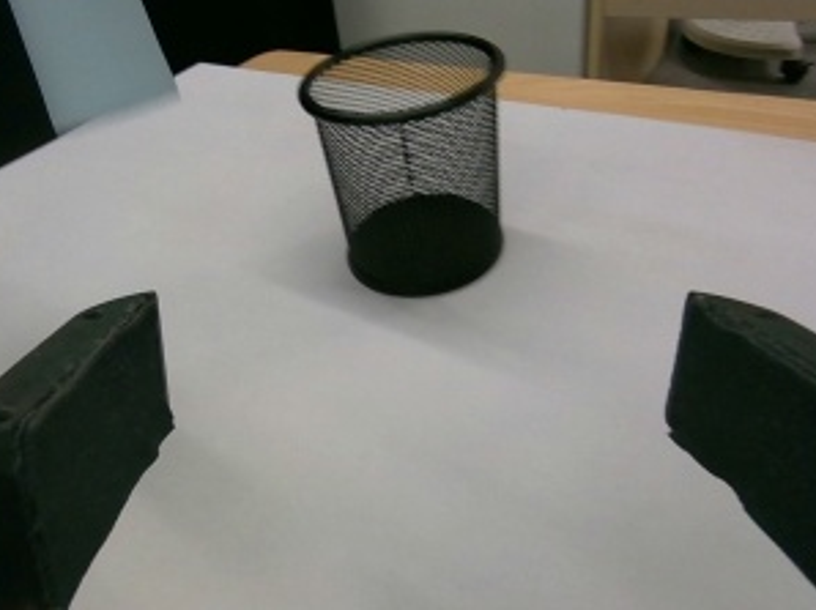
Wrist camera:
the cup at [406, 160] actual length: 126 millimeters
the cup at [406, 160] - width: 78 millimeters
